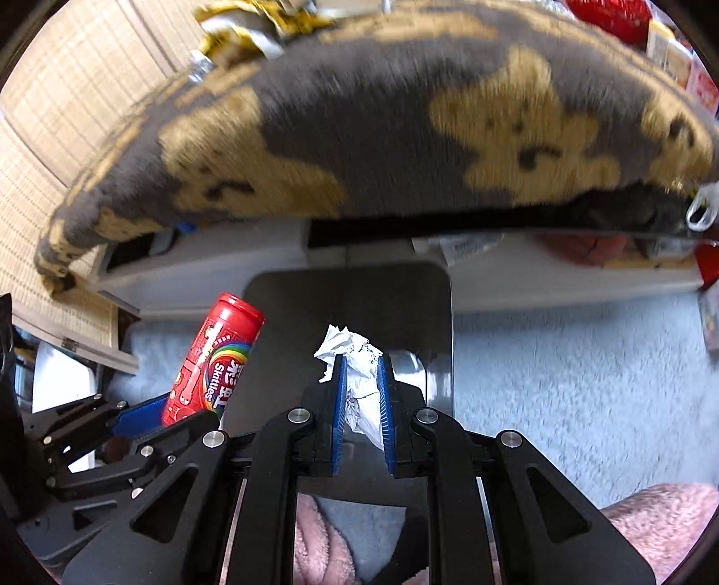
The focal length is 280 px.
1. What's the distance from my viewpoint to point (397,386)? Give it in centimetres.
Somewhere near 9.7 centimetres.
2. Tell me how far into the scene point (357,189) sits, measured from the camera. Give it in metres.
0.164 metres from the camera.
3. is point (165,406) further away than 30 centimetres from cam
No
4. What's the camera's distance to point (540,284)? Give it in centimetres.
Point (540,284) sits about 37.4 centimetres away.
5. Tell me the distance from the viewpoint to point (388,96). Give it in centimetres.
I'd say 10.2 centimetres.
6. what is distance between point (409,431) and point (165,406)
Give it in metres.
Somewhere around 0.151 metres.
